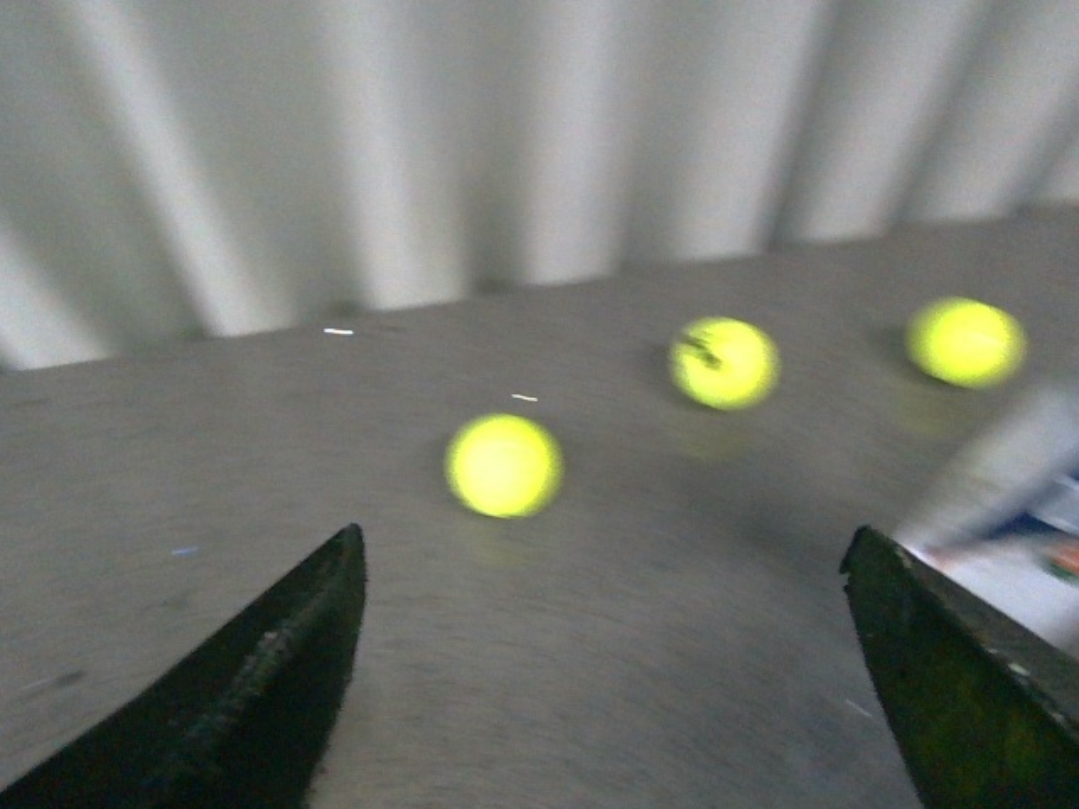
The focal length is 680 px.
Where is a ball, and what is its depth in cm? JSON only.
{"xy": [503, 462], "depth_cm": 42.1}
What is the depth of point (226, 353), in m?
0.591
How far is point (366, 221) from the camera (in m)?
0.543
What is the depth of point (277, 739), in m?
0.074
